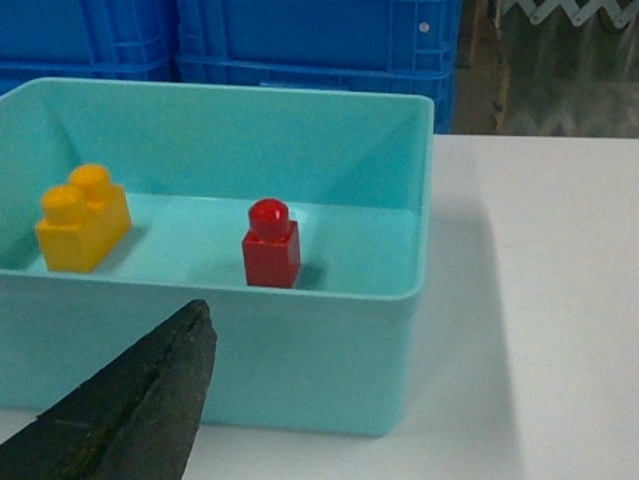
Tell me which way the yellow two-stud block at (85,222) should move sideways to be centred in the frame.
Right.
Tell me if the red block at (271,240) is on the left or right side of the fingertips as seen in the image.
Left.
Hey, if I nudge the gripper 50 cm forward, are the fingertips going to end up short of the yellow two-stud block at (85,222)?
No.
